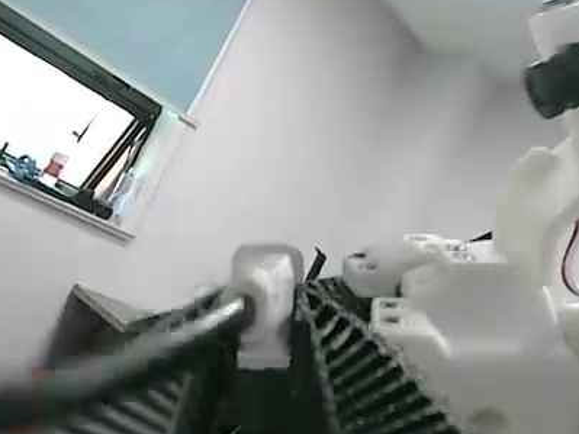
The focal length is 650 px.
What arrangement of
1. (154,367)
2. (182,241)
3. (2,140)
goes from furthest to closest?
(182,241) → (2,140) → (154,367)

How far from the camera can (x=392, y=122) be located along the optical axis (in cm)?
339.9

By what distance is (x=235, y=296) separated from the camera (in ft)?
0.397

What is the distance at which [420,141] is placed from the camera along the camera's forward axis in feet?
10.735

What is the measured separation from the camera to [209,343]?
4.33 inches

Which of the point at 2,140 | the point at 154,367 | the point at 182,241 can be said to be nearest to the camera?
the point at 154,367

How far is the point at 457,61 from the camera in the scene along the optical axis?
3.322 m

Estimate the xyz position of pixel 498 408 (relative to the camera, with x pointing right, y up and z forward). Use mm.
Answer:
(45, -41, 145)

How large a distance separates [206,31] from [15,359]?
138.4cm

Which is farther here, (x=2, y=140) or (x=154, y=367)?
(x=2, y=140)

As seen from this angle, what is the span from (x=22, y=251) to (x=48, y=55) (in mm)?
677

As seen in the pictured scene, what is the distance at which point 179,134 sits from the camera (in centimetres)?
255.6

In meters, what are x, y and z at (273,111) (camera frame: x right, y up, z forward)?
(-0.070, 0.464, 2.841)

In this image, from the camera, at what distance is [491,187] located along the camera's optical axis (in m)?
3.087

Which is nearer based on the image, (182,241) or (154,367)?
(154,367)

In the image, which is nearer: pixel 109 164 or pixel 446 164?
pixel 109 164

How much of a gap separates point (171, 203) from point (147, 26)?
70.1 centimetres

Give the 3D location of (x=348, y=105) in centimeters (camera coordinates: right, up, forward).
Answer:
(28.8, 54.0, 313.8)

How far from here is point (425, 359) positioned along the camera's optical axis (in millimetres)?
142

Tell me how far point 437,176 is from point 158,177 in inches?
55.71

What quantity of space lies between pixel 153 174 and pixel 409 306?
244.5 centimetres

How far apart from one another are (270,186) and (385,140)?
0.785 metres

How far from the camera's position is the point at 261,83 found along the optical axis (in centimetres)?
275.7
